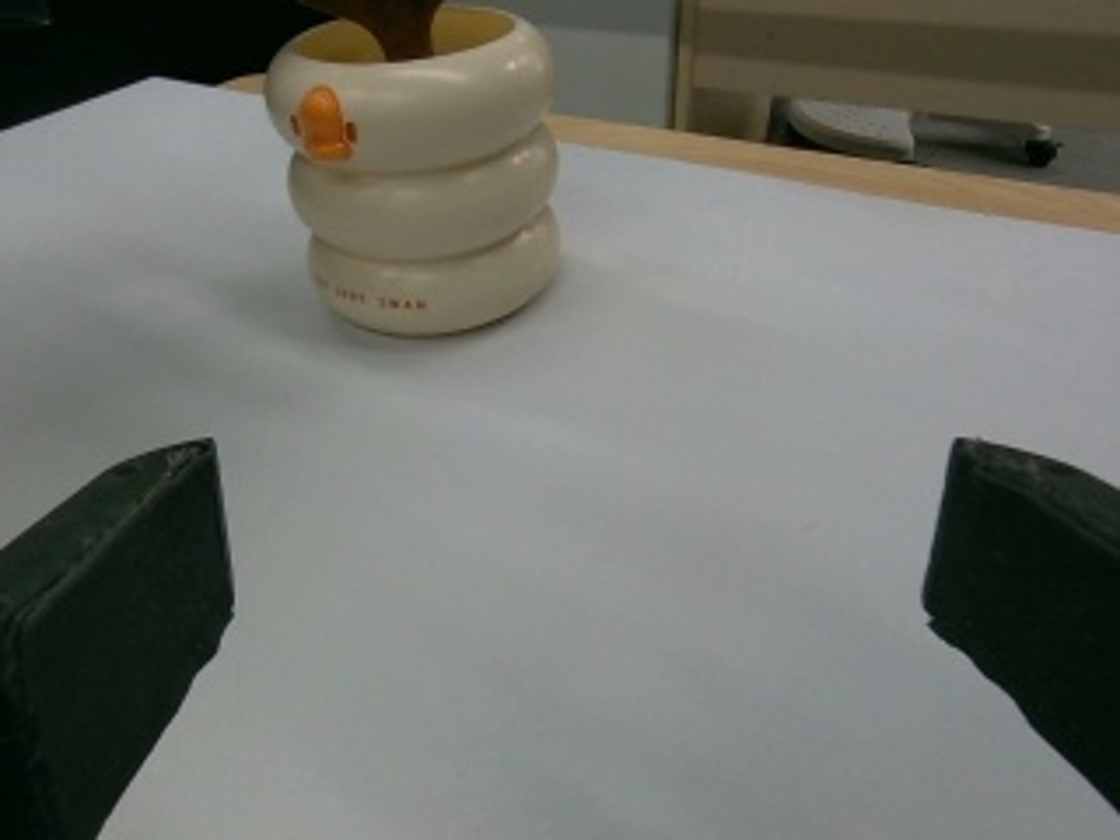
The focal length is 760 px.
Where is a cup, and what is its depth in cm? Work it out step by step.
Position in the image: (418, 173)
Endpoints: (408, 54), (419, 334)
Span in pixels = √((419 − 408)² + (334 − 54)²) = 280 px
Actual span ≈ 9.4 cm
Distance = focal length × actual span / span in pixels = 760 × 9.4 / 280 = 25.5 cm
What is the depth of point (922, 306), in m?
0.288
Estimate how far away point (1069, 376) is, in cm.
25.1
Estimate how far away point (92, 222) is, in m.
0.403
